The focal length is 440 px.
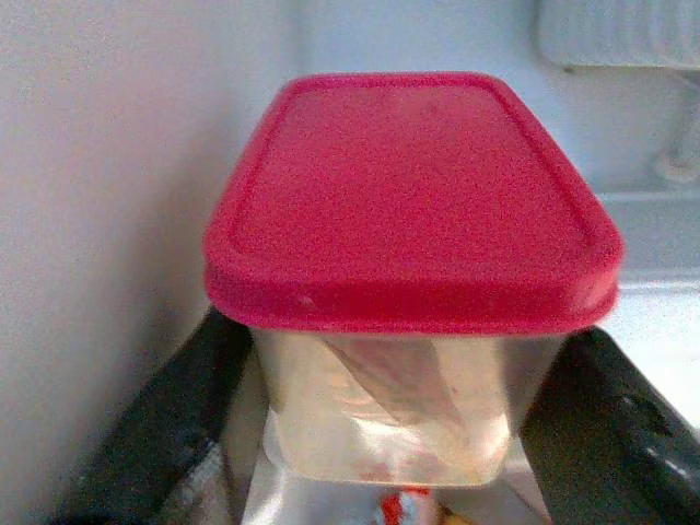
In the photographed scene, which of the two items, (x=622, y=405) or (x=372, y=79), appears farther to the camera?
(x=372, y=79)

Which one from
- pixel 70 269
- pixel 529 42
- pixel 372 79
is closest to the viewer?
pixel 70 269

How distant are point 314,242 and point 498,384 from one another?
3.9cm

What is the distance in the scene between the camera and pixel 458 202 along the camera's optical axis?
0.071 meters

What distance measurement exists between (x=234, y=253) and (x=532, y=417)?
0.210ft

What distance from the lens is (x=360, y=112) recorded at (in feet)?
0.320

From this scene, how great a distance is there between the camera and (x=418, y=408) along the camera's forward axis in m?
0.081

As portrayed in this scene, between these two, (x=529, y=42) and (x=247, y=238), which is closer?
(x=247, y=238)

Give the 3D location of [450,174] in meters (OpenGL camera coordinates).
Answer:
(0.017, 0.014, -0.078)

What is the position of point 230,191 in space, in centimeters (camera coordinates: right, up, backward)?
(-2.0, 1.1, -7.3)

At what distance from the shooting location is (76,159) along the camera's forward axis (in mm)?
63

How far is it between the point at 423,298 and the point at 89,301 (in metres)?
0.049

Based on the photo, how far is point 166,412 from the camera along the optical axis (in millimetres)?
61

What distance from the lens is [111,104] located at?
0.069 m

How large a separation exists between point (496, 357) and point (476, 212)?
0.023 meters

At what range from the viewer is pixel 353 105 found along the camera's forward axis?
100mm

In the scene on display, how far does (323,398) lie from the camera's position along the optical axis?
0.266 feet

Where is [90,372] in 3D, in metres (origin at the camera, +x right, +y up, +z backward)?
(-0.039, -0.017, -0.065)

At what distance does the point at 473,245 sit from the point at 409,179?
0.066ft

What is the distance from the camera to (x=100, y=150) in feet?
0.221

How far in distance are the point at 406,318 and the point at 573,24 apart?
0.226 meters

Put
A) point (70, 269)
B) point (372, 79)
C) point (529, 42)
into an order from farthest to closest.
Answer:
point (529, 42), point (372, 79), point (70, 269)
